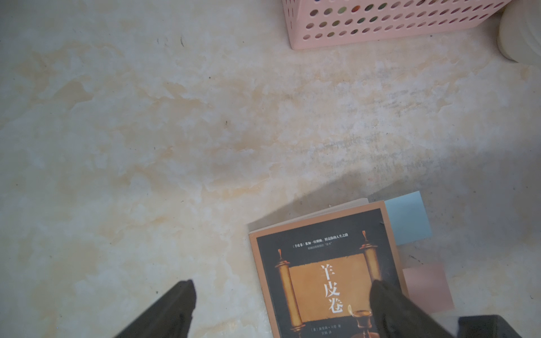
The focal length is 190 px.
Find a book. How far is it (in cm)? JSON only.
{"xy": [322, 255], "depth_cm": 18.8}
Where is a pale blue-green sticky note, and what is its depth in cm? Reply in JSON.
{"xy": [406, 211], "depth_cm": 21.7}
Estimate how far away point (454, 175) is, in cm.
24.4
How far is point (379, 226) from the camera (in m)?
0.181
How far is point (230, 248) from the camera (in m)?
0.216
